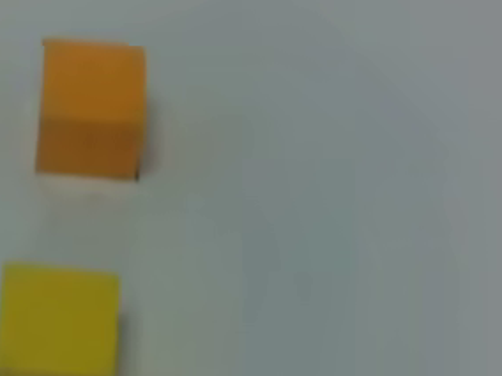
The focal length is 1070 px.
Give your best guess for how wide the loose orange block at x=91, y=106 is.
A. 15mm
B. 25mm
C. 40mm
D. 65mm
C. 40mm

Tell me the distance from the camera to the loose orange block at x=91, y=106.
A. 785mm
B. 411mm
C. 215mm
B. 411mm

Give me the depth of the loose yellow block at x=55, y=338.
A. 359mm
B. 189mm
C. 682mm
A. 359mm

